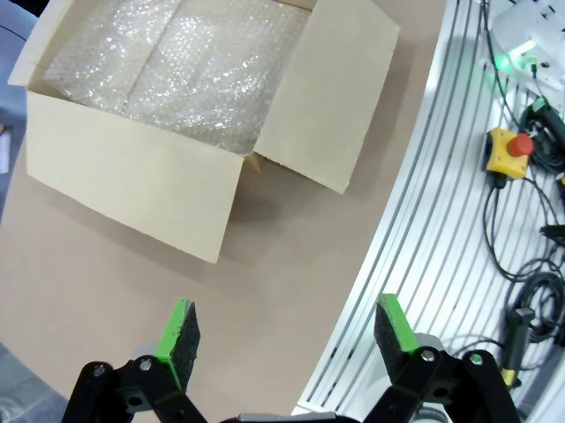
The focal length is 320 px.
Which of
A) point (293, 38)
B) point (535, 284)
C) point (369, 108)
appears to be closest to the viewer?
point (369, 108)

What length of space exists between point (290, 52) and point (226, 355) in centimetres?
41.3

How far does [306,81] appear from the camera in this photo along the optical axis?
30.6 centimetres

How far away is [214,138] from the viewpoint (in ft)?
1.251

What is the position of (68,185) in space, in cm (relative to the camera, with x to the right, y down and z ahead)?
(-28.9, -4.2, 36.5)

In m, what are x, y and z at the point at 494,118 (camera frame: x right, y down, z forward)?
(0.429, -0.197, 0.525)

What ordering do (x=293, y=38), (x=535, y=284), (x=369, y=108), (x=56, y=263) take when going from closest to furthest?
(x=369, y=108)
(x=293, y=38)
(x=56, y=263)
(x=535, y=284)

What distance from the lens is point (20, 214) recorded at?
1.390ft

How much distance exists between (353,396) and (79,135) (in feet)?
2.019

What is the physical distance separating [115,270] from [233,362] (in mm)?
211

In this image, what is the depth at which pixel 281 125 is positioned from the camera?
30.0cm

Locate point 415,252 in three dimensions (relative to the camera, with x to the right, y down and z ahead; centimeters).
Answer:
(23.5, 6.4, 53.0)

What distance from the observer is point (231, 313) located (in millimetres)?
400

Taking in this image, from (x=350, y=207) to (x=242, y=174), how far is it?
0.143 metres

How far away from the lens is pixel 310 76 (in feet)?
1.006

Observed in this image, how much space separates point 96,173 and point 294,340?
0.329 metres

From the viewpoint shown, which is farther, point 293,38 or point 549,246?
point 549,246

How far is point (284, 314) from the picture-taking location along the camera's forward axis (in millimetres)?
397

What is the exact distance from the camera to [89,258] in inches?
16.28

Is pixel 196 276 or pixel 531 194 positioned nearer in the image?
pixel 196 276

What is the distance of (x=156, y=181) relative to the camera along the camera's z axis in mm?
332

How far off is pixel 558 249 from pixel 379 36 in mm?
592
